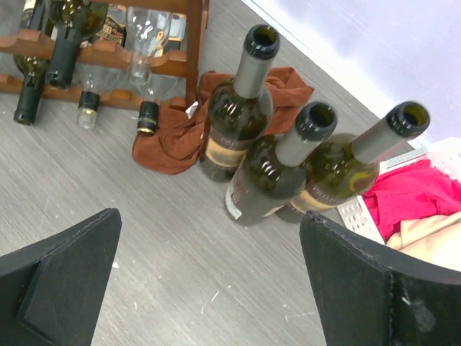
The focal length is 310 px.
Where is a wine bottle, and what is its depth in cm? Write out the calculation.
Pixel: (269, 179)
Opposite edges: (251, 146), (306, 176)
Apparent size = √((306 − 251)² + (176 − 146)²) = 63 px
Physical size ≈ 6.5 cm
Depth = focal length × physical size / apparent size = 310 × 6.5 / 63 = 32.0 cm
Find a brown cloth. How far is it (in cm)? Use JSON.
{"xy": [165, 151], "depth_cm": 48.7}
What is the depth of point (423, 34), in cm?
45.6
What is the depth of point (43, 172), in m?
0.49
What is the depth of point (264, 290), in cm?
46.7
